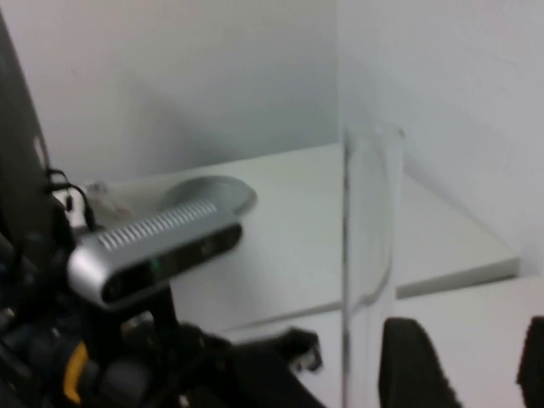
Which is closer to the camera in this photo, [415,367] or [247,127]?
[415,367]

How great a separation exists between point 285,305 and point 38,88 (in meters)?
0.658

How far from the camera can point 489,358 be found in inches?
21.98

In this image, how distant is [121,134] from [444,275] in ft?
2.271

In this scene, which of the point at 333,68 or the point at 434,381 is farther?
the point at 333,68

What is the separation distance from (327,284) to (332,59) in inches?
23.13

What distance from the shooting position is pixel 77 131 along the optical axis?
103.1 cm

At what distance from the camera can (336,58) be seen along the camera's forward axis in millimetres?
1091

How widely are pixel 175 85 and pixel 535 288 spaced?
28.92 inches

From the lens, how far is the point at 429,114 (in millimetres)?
839

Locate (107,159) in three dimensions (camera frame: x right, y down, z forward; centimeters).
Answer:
(-32.8, -10.5, 107.4)

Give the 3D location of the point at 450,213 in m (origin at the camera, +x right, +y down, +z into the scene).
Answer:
(0.289, 0.007, 0.803)

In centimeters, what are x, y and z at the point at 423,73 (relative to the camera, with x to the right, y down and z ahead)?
(25.3, -21.8, 82.5)

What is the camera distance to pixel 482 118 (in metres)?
0.726

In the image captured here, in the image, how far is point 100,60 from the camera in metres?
0.977

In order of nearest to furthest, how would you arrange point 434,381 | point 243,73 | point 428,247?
point 434,381 < point 428,247 < point 243,73

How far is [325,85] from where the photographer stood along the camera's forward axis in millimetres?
1113

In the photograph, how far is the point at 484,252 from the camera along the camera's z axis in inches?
27.99

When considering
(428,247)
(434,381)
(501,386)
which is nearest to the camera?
(434,381)

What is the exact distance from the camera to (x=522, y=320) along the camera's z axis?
1.968 ft

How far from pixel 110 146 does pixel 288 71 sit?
401 millimetres

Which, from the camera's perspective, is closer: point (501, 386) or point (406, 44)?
point (501, 386)

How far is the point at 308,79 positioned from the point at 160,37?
316mm
